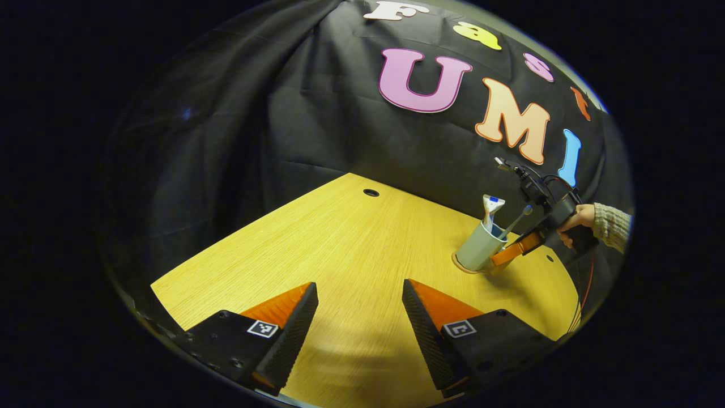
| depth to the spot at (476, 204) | 22.7 inches |
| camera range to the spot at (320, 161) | 24.4 inches |
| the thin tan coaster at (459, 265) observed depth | 12.3 inches |
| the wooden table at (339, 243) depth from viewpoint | 12.0 inches |
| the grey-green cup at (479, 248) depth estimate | 11.3 inches |
